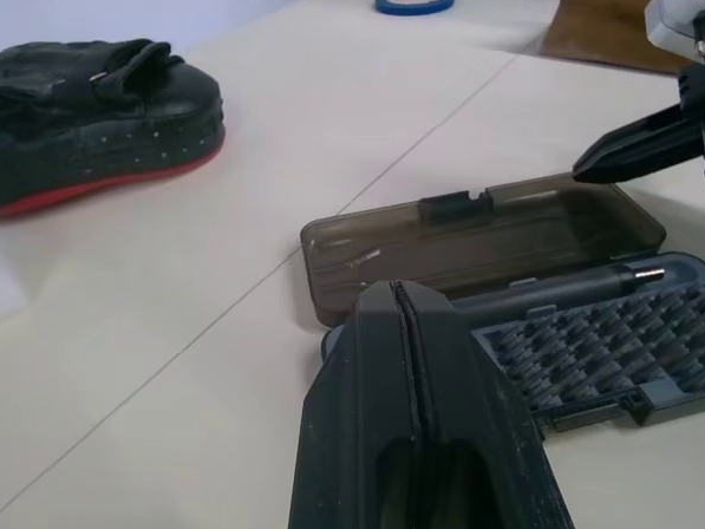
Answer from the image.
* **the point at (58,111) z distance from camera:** 32.4 cm
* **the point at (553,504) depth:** 5.4 cm
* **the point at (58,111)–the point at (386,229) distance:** 24.9 cm
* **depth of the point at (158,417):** 22.1 cm
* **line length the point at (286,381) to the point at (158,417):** 6.3 cm
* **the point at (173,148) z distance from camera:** 36.2 cm
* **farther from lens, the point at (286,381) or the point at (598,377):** The point at (286,381)
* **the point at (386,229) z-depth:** 29.0 cm
